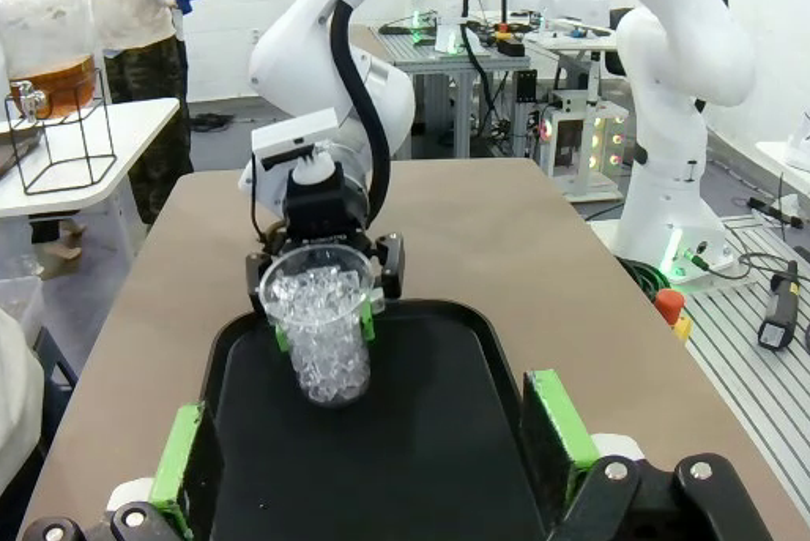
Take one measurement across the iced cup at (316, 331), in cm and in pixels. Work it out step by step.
True size ≈ 12.7 cm
Edge pixels: (316, 246), (316, 402)
Size in pixels = 402 − 246 = 156 px
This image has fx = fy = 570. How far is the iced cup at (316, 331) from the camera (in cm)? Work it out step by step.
Depth = focal length × true size ÷ size in pixels = 570 × 12.7 ÷ 156 = 46.4 cm
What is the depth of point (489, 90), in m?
2.510
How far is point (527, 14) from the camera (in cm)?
272.1
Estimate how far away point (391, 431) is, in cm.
43.8
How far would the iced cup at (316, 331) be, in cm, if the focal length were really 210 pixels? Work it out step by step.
Depth = focal length × true size ÷ size in pixels = 210 × 12.7 ÷ 156 = 17.1 cm
